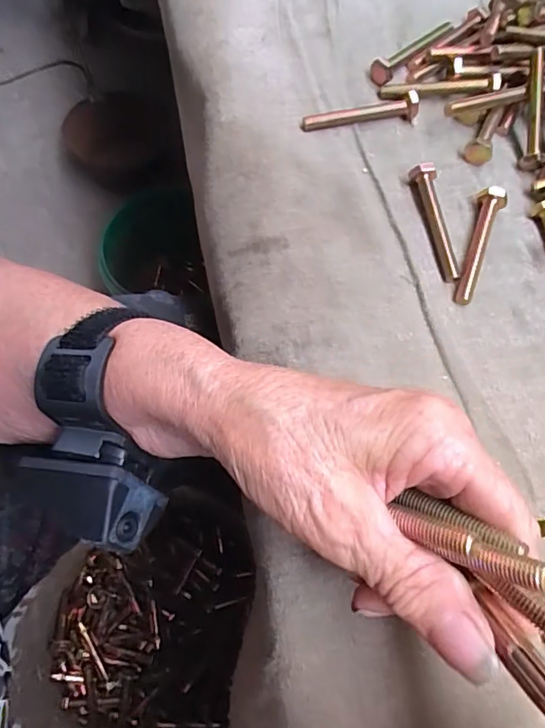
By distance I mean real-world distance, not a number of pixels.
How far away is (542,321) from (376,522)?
0.157 m

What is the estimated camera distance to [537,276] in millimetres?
251

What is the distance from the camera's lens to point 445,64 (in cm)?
29.1

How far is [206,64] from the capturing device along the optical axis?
28.8cm

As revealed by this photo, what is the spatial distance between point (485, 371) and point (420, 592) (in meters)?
0.126

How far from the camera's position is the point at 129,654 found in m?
0.504

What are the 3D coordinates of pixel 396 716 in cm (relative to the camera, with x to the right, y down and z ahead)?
(4.4, 12.3, 17.7)

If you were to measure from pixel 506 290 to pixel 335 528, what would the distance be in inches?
6.71

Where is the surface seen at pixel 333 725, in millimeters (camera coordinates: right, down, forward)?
(22, 128, 179)

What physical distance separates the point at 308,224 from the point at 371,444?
14.6 cm

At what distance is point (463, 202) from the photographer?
0.266 meters

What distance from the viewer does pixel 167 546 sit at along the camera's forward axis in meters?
0.521

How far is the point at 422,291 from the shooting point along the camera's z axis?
9.49 inches

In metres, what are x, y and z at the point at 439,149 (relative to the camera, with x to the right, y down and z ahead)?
(0.094, -0.122, 0.278)

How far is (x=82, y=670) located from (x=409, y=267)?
1.644 feet

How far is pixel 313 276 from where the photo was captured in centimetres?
24.1

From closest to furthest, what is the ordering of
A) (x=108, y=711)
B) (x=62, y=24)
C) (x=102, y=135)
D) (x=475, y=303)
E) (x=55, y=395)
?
(x=55, y=395)
(x=475, y=303)
(x=108, y=711)
(x=102, y=135)
(x=62, y=24)

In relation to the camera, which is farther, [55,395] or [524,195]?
[524,195]

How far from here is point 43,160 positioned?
2.849 feet

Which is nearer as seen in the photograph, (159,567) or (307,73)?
(307,73)

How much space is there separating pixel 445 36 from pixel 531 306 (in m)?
0.181

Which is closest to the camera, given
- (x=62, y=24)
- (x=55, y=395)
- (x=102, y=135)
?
(x=55, y=395)

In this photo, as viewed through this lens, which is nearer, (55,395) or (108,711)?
(55,395)
